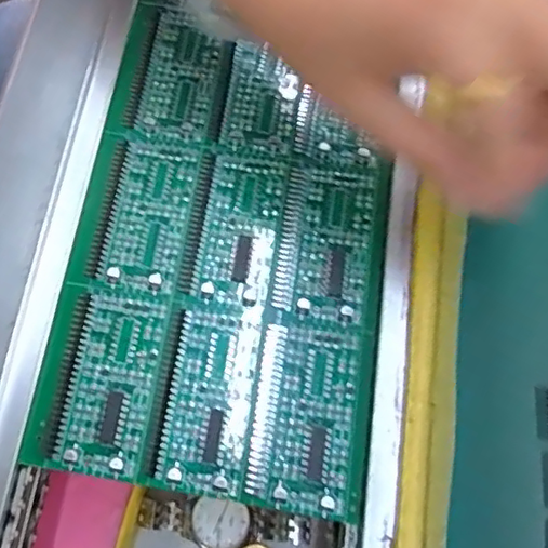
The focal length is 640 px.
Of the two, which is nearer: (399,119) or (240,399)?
(399,119)

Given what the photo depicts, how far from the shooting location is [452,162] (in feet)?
0.669

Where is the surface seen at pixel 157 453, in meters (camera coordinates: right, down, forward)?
(-0.044, 0.067, 0.241)

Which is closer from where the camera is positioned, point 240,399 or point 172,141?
point 240,399

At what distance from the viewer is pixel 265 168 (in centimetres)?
27.7

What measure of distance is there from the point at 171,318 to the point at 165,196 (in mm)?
53

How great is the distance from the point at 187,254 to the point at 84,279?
0.043 metres

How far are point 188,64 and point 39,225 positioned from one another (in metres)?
0.103

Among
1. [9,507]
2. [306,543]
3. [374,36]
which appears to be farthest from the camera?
[306,543]

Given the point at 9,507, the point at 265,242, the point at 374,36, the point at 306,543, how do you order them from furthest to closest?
the point at 306,543 > the point at 265,242 > the point at 9,507 > the point at 374,36

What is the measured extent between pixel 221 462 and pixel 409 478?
67mm

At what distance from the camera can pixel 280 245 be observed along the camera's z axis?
0.267 metres

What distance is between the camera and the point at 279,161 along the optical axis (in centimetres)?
27.8

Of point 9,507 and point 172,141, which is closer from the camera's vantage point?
point 9,507

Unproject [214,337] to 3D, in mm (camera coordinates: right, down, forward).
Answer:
(-24, 25, 254)

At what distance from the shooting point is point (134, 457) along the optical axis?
0.785 ft

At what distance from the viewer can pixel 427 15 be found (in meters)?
0.170

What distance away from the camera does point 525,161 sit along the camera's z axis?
202mm

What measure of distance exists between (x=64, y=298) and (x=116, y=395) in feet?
0.145

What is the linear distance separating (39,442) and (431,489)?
0.141m

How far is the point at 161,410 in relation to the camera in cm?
24.6

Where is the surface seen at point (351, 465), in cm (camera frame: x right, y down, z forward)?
(2.8, 7.0, 24.5)

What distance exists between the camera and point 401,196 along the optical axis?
269 mm
